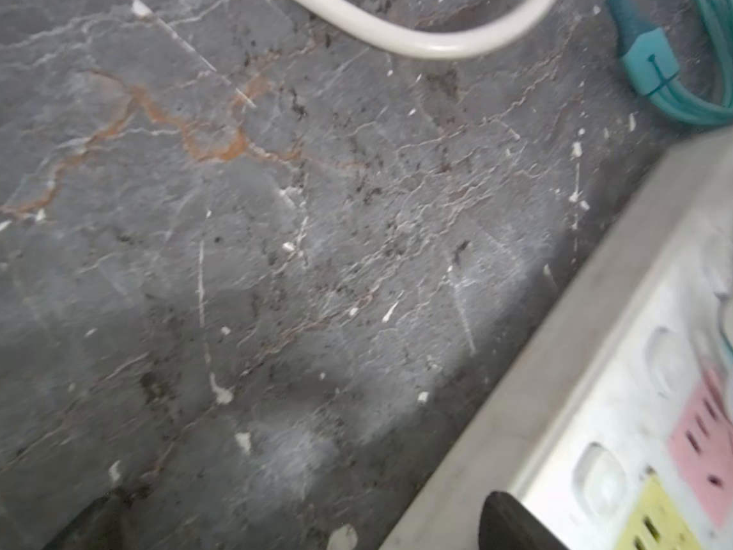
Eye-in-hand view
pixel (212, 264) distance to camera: 0.106 m
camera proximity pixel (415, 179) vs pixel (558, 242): pixel (415, 179)
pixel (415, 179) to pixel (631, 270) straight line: 0.072 m
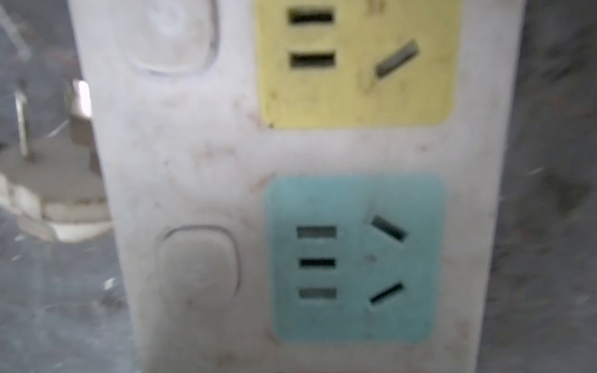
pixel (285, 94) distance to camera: 0.056 m
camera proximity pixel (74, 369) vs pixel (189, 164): pixel (189, 164)
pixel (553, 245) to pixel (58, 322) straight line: 0.166 m
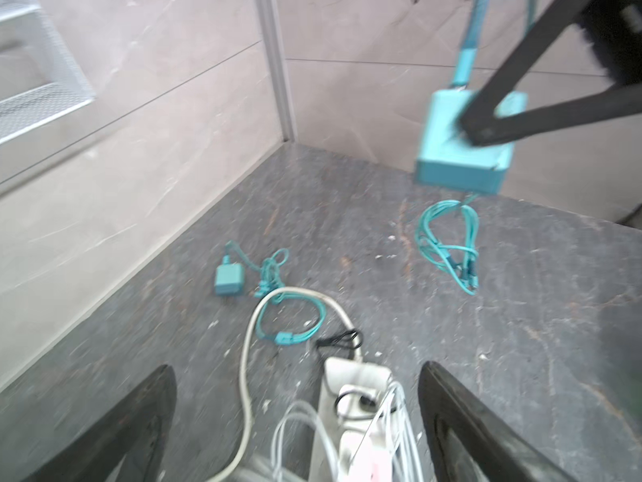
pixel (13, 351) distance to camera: 0.396 m
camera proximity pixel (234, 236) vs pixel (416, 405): pixel (416, 405)
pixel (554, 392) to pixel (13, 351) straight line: 0.751 m
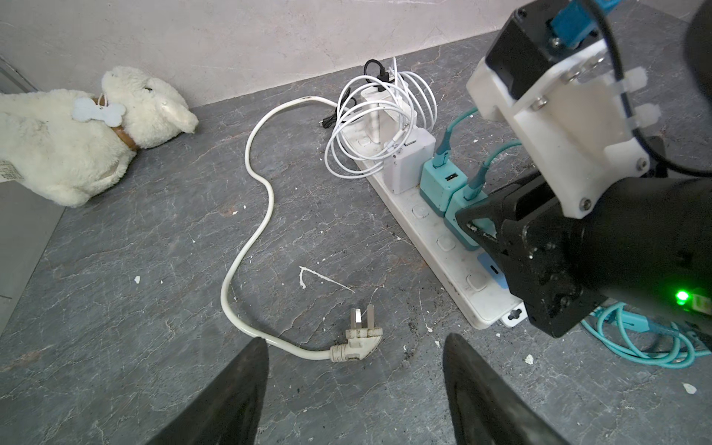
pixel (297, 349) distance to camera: 0.235 m
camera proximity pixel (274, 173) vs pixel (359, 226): pixel (359, 226)
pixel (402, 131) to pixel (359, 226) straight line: 0.117 m
